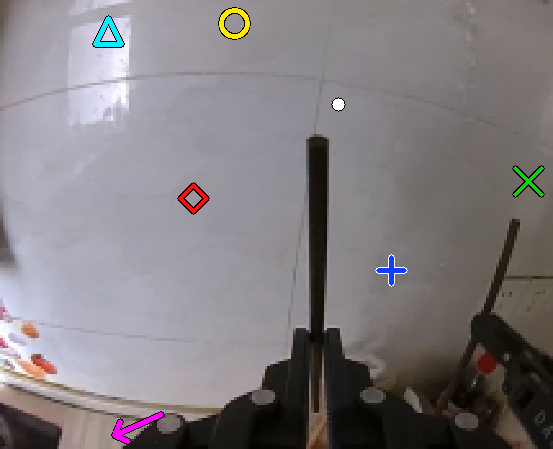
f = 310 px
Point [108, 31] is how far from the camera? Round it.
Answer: approximately 17 centimeters
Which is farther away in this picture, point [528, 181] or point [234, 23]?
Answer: point [528, 181]
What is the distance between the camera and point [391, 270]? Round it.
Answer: approximately 29 centimeters
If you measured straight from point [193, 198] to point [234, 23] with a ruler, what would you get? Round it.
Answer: approximately 14 centimeters
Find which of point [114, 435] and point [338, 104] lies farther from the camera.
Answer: point [114, 435]
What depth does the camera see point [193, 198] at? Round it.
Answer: approximately 25 centimeters
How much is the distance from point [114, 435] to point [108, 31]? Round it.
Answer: approximately 57 centimeters
